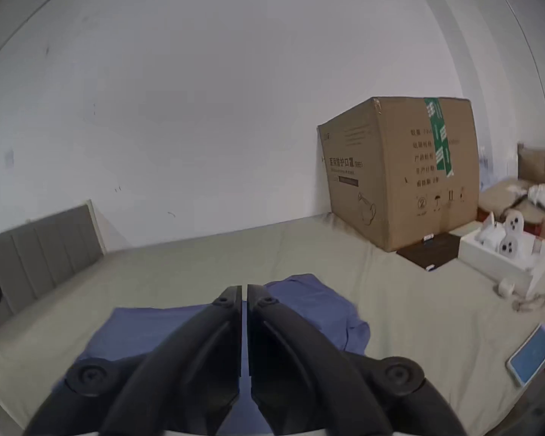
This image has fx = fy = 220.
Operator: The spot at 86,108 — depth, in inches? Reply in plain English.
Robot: The spot at 86,108 has a depth from the camera of 36.4 in.
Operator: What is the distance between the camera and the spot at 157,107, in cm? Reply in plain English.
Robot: In camera coordinates, the spot at 157,107 has a depth of 100.7 cm.
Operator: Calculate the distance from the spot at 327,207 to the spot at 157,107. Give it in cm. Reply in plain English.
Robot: A string stretched from the spot at 327,207 to the spot at 157,107 would measure 116.8 cm.
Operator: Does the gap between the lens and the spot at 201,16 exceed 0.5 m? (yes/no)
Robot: Yes
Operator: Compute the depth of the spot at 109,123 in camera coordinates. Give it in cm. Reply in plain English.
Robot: The spot at 109,123 has a depth from the camera of 98.4 cm.
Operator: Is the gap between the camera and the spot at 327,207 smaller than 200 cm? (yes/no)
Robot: Yes
